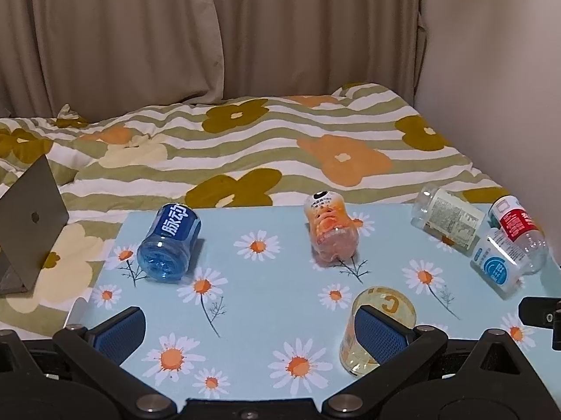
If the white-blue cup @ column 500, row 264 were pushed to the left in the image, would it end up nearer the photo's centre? Yes
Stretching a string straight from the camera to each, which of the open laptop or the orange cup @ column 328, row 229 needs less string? The orange cup
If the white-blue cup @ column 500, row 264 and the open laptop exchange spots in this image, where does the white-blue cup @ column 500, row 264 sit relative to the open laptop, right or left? Left
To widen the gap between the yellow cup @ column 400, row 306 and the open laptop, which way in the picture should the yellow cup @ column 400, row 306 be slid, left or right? Right
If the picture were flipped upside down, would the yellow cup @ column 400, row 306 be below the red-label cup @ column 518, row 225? No
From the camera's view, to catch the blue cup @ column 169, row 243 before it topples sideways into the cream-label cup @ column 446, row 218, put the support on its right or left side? Right
